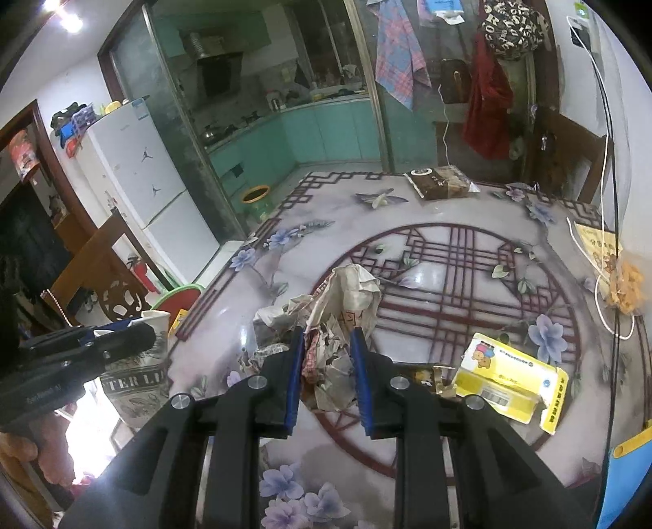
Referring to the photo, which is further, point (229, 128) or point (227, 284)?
point (229, 128)

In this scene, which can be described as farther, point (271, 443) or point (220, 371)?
point (220, 371)

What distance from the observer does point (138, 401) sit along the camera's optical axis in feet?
0.407

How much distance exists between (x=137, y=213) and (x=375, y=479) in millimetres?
1766

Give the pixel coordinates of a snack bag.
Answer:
(626, 285)

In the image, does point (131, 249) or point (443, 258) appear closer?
point (443, 258)

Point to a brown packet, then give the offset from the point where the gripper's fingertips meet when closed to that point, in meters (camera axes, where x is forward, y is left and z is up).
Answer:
[442,183], offset (0.345, -0.248, 0.232)

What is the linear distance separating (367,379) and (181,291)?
70.4 centimetres

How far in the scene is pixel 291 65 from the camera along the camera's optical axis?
226.7 cm

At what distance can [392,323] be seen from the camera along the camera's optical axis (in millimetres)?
326

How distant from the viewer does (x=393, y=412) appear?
0.222 ft

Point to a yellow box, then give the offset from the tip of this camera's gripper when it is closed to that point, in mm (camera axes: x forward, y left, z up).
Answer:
(509, 383), offset (56, -183, -73)

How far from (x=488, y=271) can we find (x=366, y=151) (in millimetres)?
2442

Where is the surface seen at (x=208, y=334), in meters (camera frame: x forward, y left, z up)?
(0.388, 0.203, -0.103)

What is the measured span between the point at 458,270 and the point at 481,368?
186mm

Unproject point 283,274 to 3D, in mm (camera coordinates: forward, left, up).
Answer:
(445, 78, -1)

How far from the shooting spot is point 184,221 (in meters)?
1.623

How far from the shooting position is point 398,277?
377mm

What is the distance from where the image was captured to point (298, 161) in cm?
280.3

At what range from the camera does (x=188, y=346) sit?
0.379m
